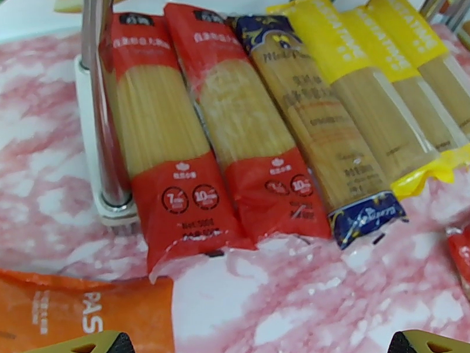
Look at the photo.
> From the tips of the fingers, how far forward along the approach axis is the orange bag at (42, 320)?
~11.3 centimeters
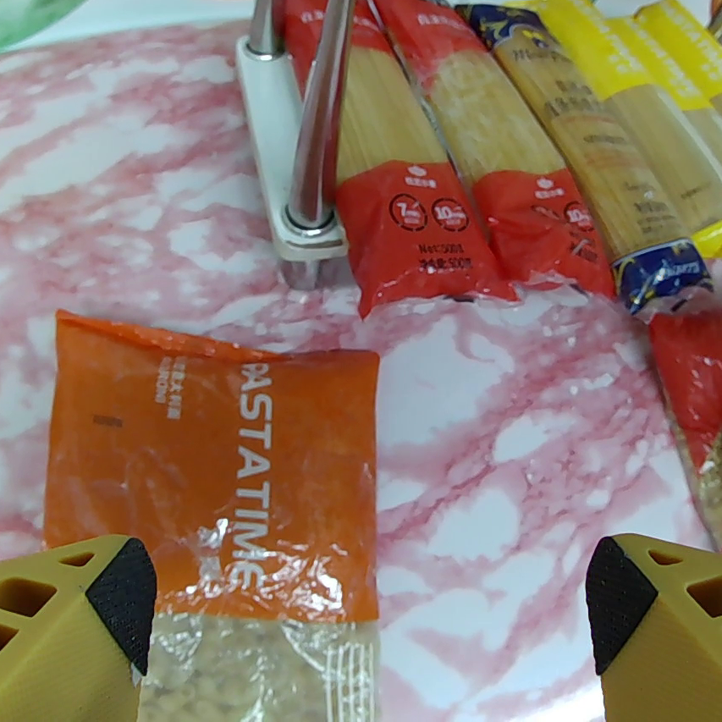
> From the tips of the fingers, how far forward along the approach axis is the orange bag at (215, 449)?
~13.6 centimeters
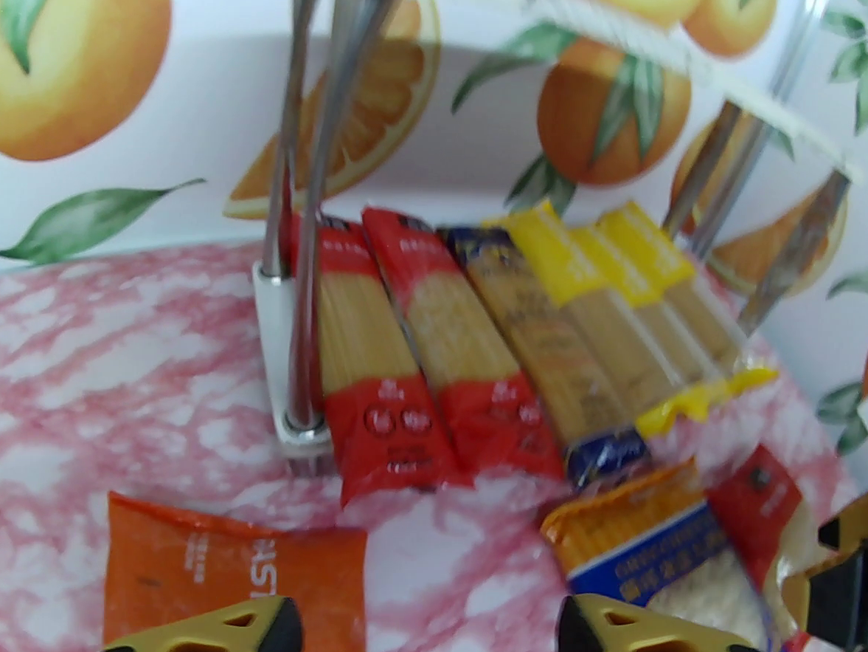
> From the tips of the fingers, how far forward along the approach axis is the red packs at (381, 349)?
~25.0 centimeters
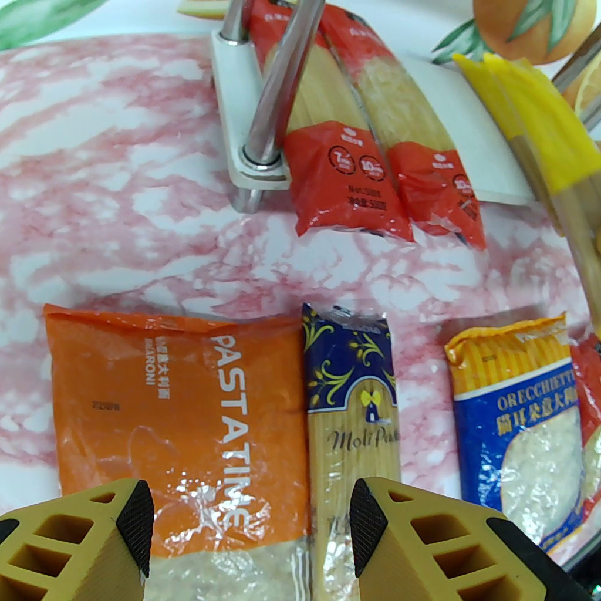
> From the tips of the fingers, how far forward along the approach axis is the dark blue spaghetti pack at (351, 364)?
~14.2 centimeters
